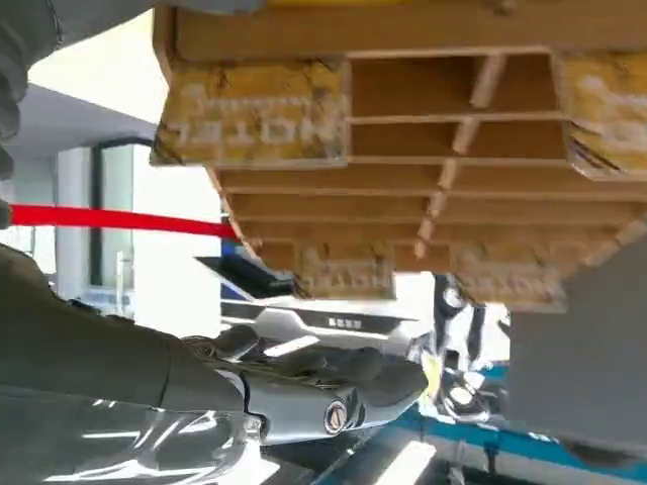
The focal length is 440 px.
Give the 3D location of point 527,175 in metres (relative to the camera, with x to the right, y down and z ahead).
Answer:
(0.089, -0.029, 0.194)

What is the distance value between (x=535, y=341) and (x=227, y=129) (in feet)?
0.893

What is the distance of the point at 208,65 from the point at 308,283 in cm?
13.7

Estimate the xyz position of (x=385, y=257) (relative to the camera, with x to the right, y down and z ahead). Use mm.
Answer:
(34, 8, 244)

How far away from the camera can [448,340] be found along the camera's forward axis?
1.907 metres

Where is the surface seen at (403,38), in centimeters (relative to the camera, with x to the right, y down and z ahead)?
(2.2, -5.7, 12.3)

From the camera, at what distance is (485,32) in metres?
0.121

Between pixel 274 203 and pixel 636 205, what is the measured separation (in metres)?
0.177

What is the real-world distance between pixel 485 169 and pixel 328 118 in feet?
0.342

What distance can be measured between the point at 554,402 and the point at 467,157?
0.689 feet

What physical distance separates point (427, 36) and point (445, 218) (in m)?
0.112

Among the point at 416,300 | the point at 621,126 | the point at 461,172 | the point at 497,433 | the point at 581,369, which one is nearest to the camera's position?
the point at 621,126

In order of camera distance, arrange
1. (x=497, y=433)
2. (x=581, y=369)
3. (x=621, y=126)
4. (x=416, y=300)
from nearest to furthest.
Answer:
1. (x=621, y=126)
2. (x=581, y=369)
3. (x=497, y=433)
4. (x=416, y=300)

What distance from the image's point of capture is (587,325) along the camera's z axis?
0.976ft

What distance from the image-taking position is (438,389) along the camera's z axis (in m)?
2.132

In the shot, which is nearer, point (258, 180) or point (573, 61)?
point (573, 61)

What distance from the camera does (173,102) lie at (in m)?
0.125

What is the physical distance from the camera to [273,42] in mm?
127

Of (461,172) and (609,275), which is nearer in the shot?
(461,172)

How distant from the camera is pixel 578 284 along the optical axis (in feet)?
1.003

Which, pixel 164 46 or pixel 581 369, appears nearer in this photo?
pixel 164 46

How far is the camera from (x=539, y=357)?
0.993 feet

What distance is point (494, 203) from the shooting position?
0.219 m
